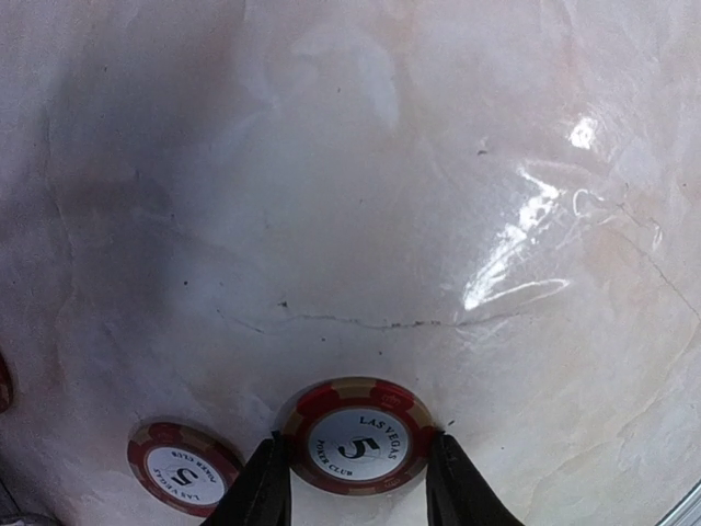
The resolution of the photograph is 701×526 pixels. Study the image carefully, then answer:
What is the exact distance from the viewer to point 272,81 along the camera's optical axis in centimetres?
7.2

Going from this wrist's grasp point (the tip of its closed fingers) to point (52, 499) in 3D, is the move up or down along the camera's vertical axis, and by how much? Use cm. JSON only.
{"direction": "down", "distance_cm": 5.4}

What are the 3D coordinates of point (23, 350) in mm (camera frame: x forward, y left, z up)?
(91, 106, -28)

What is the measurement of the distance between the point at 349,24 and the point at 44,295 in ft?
0.35

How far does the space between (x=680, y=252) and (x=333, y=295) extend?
9.5 centimetres

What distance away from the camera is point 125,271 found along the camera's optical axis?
83 mm

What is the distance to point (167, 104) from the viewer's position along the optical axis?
0.239 ft

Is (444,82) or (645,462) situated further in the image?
(645,462)

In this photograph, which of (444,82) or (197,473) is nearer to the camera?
(444,82)

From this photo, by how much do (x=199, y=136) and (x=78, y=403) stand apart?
0.09 metres

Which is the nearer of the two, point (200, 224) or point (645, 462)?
point (200, 224)

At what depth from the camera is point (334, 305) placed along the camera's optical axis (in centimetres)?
8.4

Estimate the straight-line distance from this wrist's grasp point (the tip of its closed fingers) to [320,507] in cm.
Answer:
2.8

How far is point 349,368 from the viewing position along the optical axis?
0.09 m

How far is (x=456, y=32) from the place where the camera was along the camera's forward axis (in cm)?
6.8

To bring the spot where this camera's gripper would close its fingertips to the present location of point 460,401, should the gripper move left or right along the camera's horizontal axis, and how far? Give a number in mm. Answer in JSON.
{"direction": "right", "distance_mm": 26}

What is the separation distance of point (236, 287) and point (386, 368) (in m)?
0.04

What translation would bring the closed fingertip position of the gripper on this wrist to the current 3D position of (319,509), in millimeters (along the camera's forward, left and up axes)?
(9, 11, -25)

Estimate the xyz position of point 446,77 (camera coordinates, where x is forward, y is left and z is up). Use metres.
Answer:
(0.071, -0.019, 0.038)

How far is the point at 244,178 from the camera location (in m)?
0.08

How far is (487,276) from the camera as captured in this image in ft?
0.27

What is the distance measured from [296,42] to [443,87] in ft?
0.10

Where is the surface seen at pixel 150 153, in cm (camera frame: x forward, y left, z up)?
(7.6, 4.5, 2.4)

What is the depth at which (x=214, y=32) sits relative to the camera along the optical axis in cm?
6.8

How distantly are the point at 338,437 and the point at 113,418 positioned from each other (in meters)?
0.07
